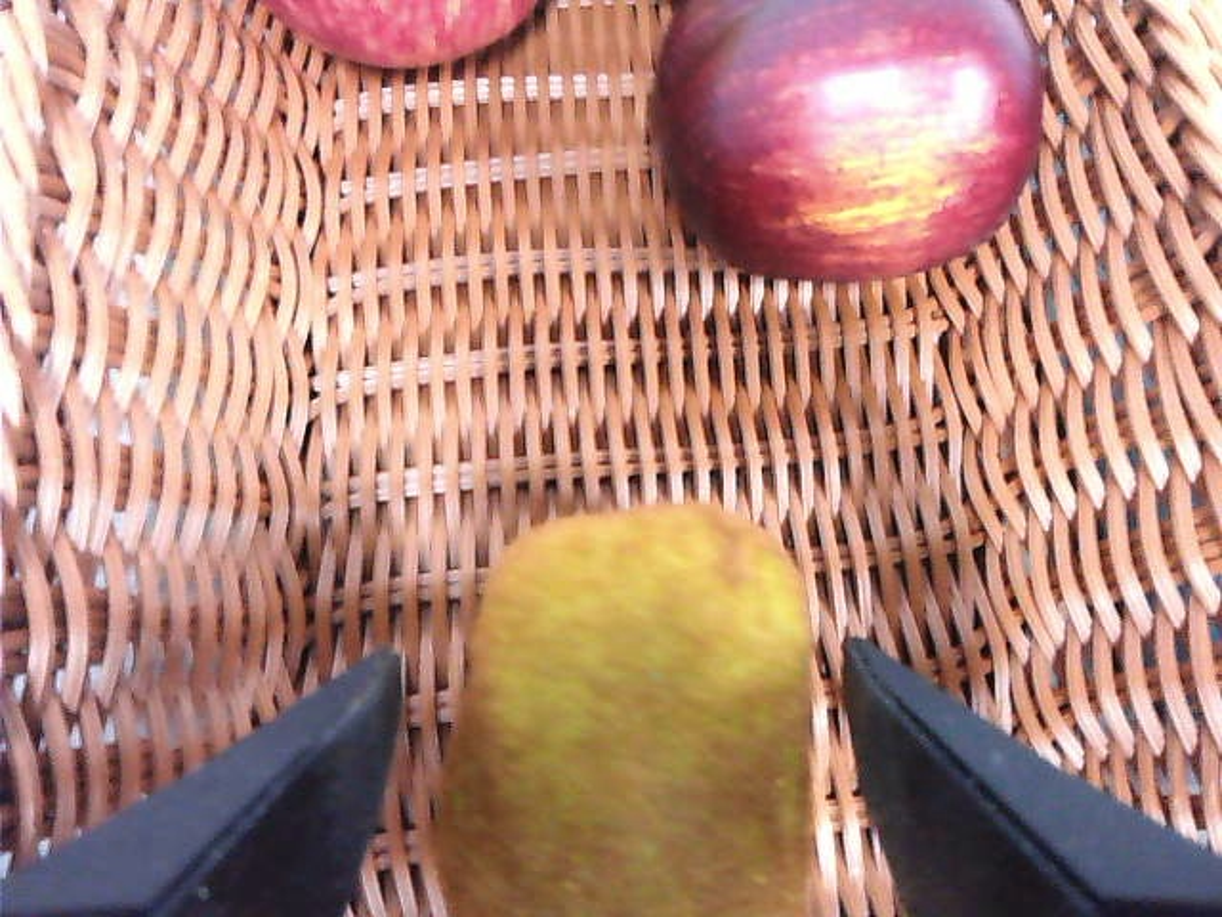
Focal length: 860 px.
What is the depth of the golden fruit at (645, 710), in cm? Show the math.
Physical span ≈ 4.6 cm
Edges: (459, 710), (810, 710)
Span in pixels = 810 − 459 = 351 px
Depth = focal length × physical span ÷ span in pixels = 860 × 4.6 ÷ 351 = 11.3 cm
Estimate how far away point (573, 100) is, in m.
0.19
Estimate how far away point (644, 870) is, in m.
0.11
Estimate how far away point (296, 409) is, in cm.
16.6
